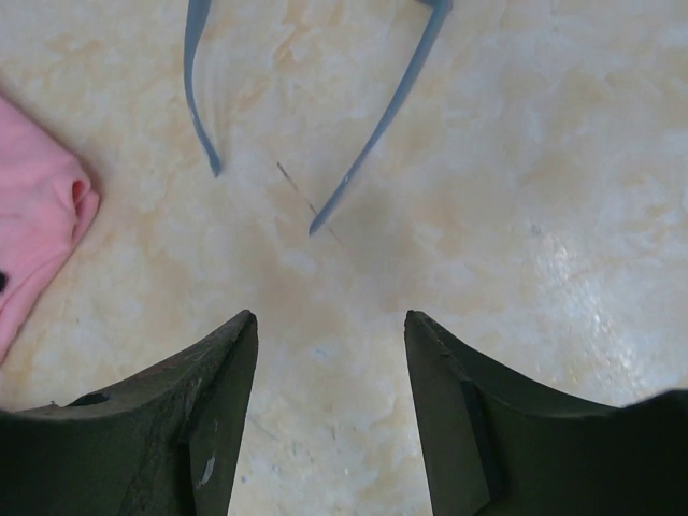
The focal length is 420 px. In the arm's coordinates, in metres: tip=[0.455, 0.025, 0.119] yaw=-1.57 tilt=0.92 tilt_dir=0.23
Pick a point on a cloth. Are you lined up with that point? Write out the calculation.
Cloth: at (48, 199)
Spot straight below the gripper: (385, 299)
Error right in the picture: about -0.214 m
Error up in the picture: about 0.062 m
Picture right, in the arm's axes = (cos(yaw), sin(yaw)) = (cos(-1.57), sin(-1.57)) = (0.001, -1.000)
Picture up, in the arm's axes = (-sin(yaw), cos(yaw)) = (1.000, 0.001)
Move = error right * picture right + error up * picture up = -0.214 * (0.001, -1.000) + 0.062 * (1.000, 0.001) = (0.062, 0.214) m
Goal = tip + move = (0.455, 0.025) + (0.062, 0.214) = (0.517, 0.239) m
Distance to move = sqrt(0.062^2 + 0.214^2) = 0.223 m
Lined up (within 0.02 m)? 0.223 >= 0.02, so no
